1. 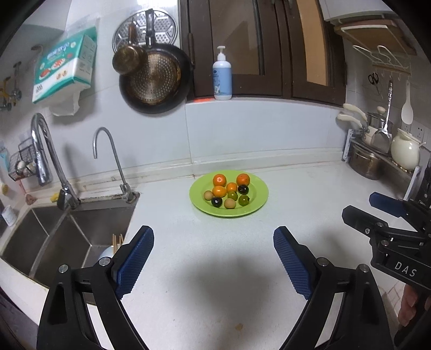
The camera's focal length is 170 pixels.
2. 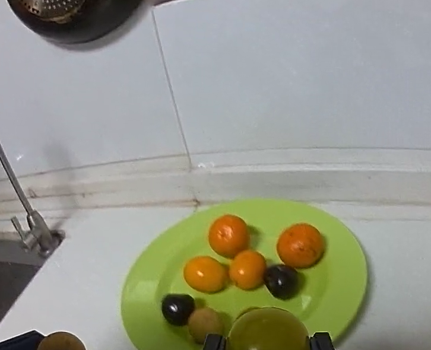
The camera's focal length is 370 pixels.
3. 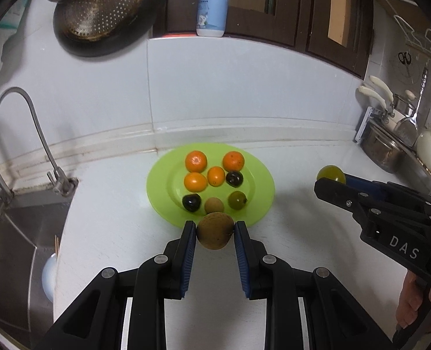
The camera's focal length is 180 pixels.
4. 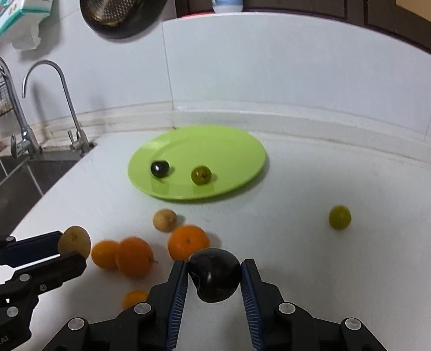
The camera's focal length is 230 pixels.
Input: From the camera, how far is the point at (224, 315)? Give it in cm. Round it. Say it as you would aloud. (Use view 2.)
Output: Twenty-nine centimetres.
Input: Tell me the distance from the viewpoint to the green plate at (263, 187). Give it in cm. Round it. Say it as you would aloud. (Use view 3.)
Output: Thirty centimetres.
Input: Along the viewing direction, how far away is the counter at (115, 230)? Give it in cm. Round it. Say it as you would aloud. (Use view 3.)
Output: Twenty-three centimetres.
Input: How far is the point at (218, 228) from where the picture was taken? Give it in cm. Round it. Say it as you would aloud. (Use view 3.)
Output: Eleven centimetres.
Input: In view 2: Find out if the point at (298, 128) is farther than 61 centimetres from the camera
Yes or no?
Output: No.
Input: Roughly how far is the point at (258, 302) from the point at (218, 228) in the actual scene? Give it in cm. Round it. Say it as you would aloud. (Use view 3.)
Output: Fourteen centimetres.
